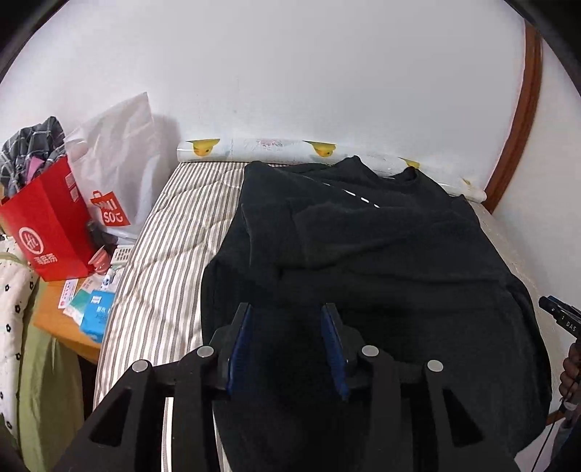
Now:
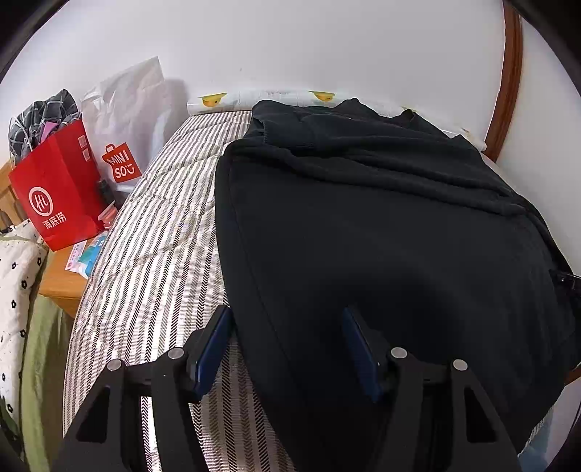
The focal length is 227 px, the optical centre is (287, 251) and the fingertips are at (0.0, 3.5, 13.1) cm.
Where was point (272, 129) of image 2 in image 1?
[259, 241]
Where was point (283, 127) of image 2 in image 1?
[272, 236]
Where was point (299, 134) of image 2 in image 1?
[288, 252]
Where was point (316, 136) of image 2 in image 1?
[306, 257]
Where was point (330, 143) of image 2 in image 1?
[319, 261]
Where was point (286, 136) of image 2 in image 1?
[273, 254]
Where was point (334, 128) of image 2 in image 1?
[327, 236]
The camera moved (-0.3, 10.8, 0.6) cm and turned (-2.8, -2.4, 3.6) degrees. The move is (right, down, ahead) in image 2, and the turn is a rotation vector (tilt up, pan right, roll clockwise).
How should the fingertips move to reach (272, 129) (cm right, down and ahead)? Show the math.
In image 1: (259, 241)
Lens distortion: too large to triangulate
Estimated depth ≈ 20.9 cm
Right of the camera ≈ -1.6 cm
Down from the camera ≈ -12.6 cm
From the fingertips = (right, down, depth) − fingertips = (-1.6, -12.6, 20.9) − (0.0, 3.5, 13.1) = (-1.6, -16.1, 7.8) cm
Between the fingers? no
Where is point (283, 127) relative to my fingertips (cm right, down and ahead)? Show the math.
In image 1: (272, 236)
Lens distortion: too large to triangulate
Estimated depth ≈ 21.5 cm
Right of the camera ≈ -0.4 cm
Down from the camera ≈ -13.3 cm
From the fingertips = (right, down, depth) − fingertips = (-0.4, -13.3, 21.5) − (0.0, 3.5, 13.1) = (-0.4, -16.8, 8.4) cm
Between the fingers? no
